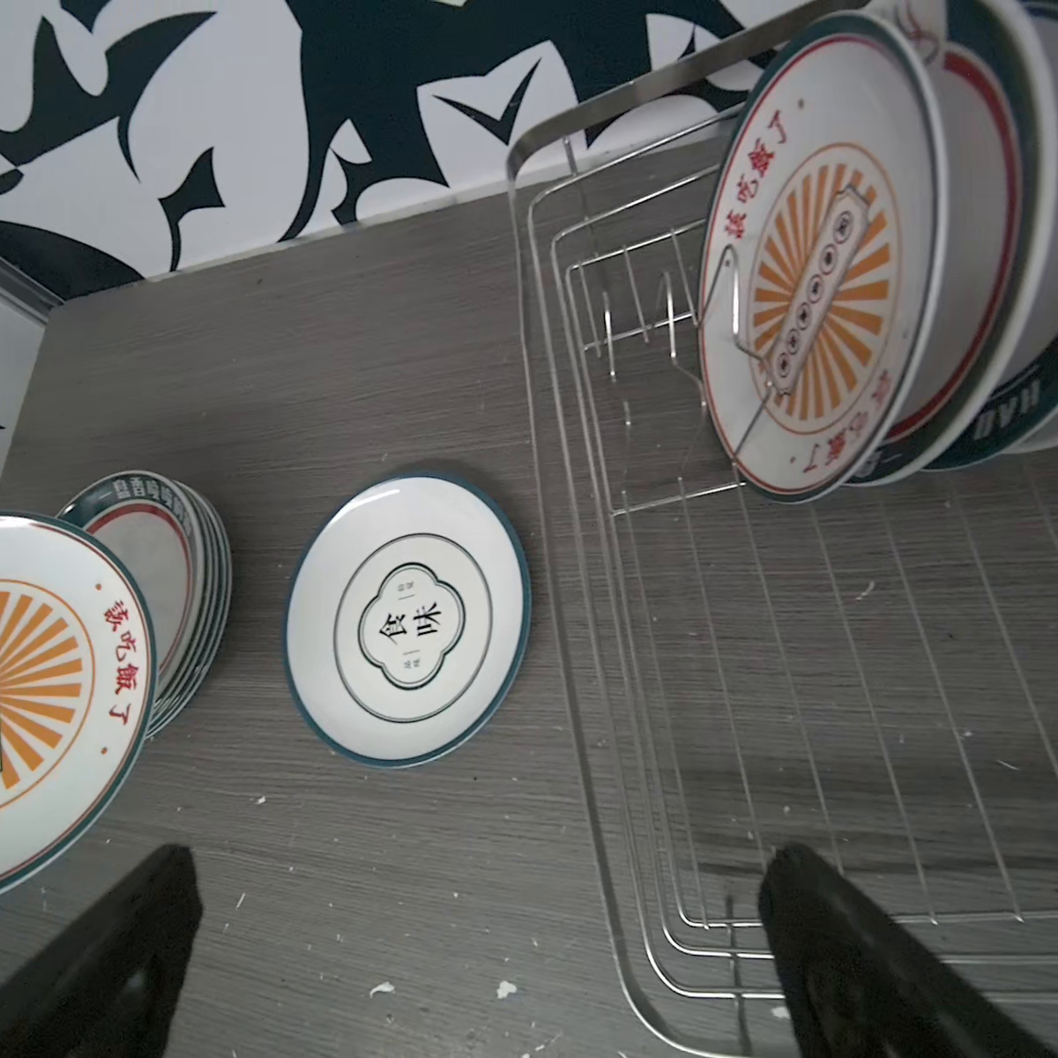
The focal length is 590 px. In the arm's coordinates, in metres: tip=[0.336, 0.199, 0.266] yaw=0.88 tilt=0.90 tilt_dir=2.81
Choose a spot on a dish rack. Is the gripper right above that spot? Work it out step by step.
Dish rack: pixel (1012, 677)
Going straight down, the gripper lands at: (672, 803)
Offset right in the image: about 0.159 m
Offset up in the image: about 0.052 m
Image right, in the arm's axes = (cos(yaw), sin(yaw)) = (cos(0.88), sin(0.88)) = (0.637, 0.771)
Image up, in the arm's axes = (-sin(yaw), cos(yaw)) = (-0.771, 0.637)
Move = offset right * image right + offset up * image up = 0.159 * (0.637, 0.771) + 0.052 * (-0.771, 0.637) = (0.061, 0.156) m
Target = tip + move = (0.336, 0.199) + (0.061, 0.156) = (0.397, 0.355) m
Length of the move = sqrt(0.061^2 + 0.156^2) = 0.168 m
Lined up (within 0.02 m)? 0.168 >= 0.02, so no
